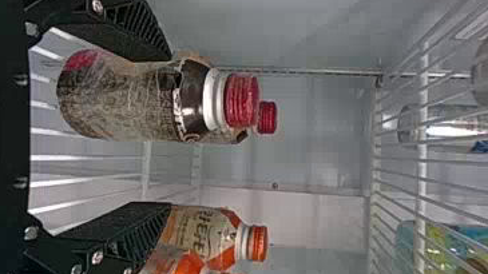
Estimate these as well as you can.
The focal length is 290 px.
- How long is the bottle at pixel column 161, row 100, as best you can tell? Tell me briefly.
- 5.0 inches or so.
- I need the actual distance from the red cap at pixel column 242, row 84 to the bottle at pixel column 161, row 100, not the on-screen one. Tell me briefly.
- Roughly 2.0 inches.
- How far away does the bottle at pixel column 161, row 100 sit from the point where this was shot? Tell me briefly.
- Roughly 6.8 inches from the viewpoint.
- Test: the bottle at pixel column 161, row 100 width greater than 4 inches? Reply YES or NO.
- NO
